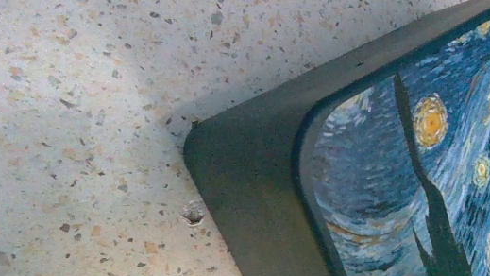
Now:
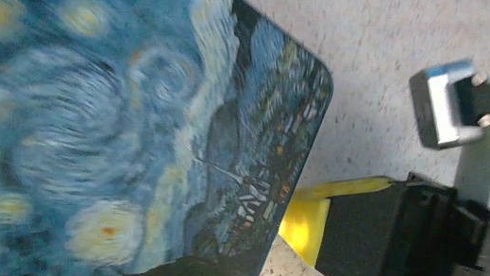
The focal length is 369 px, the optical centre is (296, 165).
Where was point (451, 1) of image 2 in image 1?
out of view
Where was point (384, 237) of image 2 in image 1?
out of view
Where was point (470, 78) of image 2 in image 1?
out of view
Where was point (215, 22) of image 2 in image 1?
out of view
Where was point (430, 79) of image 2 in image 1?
out of view
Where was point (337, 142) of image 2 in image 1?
out of view
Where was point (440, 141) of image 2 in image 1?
out of view
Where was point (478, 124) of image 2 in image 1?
out of view
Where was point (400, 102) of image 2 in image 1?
out of view
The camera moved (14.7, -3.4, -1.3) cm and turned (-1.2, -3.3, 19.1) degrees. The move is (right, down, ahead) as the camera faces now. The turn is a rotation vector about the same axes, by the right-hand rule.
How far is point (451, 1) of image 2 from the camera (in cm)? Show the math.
Same point in image 1: out of view, so can't triangulate
Depth ≈ 37.1 cm
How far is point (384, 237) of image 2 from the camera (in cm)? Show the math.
Same point in image 1: out of view, so can't triangulate
Depth ≈ 17.3 cm
